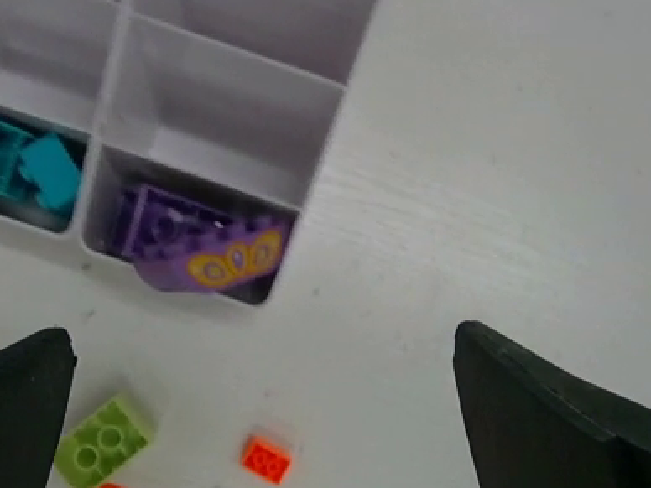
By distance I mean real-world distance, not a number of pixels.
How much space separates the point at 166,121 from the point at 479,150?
7.13 inches

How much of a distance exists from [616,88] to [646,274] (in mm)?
112

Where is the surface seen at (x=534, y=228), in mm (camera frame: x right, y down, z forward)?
(121, -9, 394)

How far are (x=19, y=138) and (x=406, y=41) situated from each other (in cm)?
22.3

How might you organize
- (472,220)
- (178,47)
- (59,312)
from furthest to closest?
(472,220) → (59,312) → (178,47)

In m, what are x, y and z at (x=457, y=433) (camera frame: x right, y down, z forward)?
(0.075, 0.108, 0.381)

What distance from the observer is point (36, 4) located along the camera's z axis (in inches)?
11.35

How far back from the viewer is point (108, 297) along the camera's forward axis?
0.36 m

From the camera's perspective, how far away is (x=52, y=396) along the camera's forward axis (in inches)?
5.26

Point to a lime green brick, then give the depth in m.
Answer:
[103,441], 0.340 m

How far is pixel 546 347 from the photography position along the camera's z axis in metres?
0.39

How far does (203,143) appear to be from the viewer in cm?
37.4

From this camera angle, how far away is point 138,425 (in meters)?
0.34

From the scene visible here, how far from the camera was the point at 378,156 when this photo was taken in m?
0.39

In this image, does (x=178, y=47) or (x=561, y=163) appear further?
(x=561, y=163)

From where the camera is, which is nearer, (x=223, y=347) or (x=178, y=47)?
(x=178, y=47)

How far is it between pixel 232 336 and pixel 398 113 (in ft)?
0.53

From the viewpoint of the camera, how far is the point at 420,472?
1.236 feet
